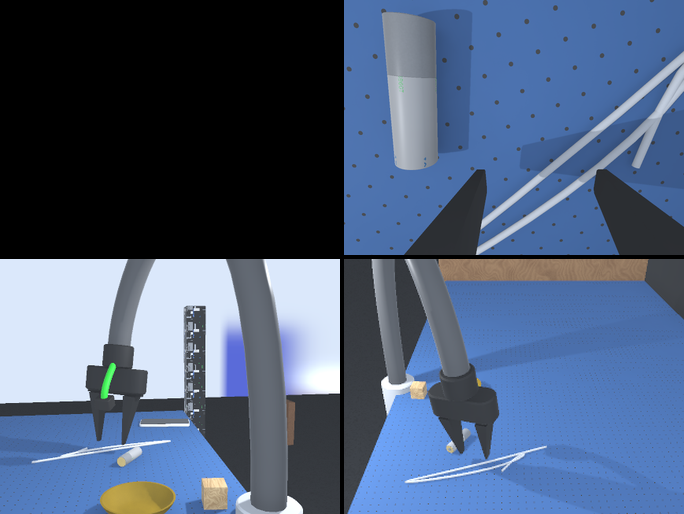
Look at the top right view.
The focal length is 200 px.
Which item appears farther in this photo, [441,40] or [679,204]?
[679,204]

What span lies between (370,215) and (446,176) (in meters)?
0.058

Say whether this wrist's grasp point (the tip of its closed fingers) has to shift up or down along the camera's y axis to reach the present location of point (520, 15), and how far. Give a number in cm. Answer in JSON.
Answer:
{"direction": "up", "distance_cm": 8.3}

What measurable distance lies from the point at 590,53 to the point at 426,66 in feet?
0.272

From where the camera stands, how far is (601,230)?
140 millimetres

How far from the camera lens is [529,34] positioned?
3.99 inches

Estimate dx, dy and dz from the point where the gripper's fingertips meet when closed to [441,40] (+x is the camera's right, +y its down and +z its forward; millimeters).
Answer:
(-50, -71, 0)

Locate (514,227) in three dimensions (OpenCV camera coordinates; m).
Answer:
(0.000, 0.067, 0.131)

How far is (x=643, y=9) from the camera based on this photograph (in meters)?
0.101

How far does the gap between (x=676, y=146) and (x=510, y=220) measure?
0.117 metres

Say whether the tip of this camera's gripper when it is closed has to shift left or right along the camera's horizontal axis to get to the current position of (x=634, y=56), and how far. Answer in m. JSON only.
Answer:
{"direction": "right", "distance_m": 0.052}

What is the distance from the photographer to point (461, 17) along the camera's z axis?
0.320 feet

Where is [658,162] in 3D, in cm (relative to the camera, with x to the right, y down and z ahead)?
(9.3, 2.3, 12.7)

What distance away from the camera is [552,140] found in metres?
0.119

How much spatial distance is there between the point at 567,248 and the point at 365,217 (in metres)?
0.140

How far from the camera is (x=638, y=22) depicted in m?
0.102

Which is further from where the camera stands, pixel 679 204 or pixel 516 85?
pixel 679 204

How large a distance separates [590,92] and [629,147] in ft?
0.146

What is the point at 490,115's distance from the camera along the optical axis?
11.3 cm

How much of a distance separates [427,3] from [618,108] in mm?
115

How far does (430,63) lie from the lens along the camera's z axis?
90 millimetres

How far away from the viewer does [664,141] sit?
123 millimetres

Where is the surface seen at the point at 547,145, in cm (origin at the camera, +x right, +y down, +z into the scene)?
(2.0, 1.1, 12.0)

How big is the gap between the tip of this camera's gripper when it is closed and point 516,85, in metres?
0.052
